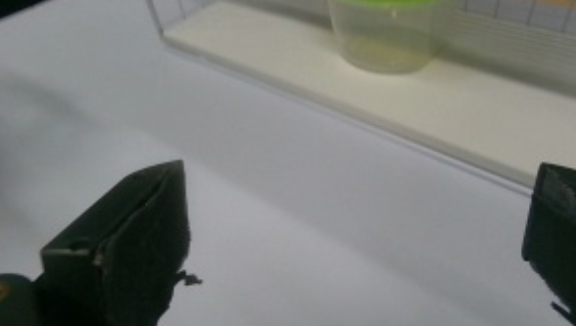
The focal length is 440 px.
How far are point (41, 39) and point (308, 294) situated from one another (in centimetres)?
39.3

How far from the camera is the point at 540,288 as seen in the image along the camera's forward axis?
7.68 inches

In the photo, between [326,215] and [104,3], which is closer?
[326,215]

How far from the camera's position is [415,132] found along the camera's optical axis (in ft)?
0.873

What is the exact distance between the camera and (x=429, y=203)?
0.785 ft

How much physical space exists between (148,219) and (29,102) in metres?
0.356

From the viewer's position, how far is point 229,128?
0.310m

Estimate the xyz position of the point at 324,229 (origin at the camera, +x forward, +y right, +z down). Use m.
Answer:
(0.236, 0.020, 0.036)

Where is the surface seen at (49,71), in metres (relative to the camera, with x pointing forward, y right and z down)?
(0.399, -0.210, -0.080)

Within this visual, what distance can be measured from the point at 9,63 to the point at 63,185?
0.659 feet

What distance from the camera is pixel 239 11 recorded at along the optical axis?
40.7cm

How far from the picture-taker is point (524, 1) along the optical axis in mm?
386

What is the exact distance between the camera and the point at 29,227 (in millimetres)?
266

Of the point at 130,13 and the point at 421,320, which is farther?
the point at 130,13

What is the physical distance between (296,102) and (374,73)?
60 mm

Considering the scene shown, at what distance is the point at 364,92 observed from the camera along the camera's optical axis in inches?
11.70

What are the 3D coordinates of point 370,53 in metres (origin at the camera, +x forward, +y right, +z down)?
(0.299, 0.057, -0.075)

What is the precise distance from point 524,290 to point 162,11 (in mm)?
414

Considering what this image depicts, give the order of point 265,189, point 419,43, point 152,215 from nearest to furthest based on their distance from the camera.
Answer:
point 152,215, point 265,189, point 419,43

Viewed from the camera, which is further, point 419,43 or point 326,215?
point 419,43

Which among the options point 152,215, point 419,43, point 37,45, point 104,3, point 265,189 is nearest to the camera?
point 152,215

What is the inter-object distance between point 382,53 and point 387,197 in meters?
0.105

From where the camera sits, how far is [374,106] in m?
0.285
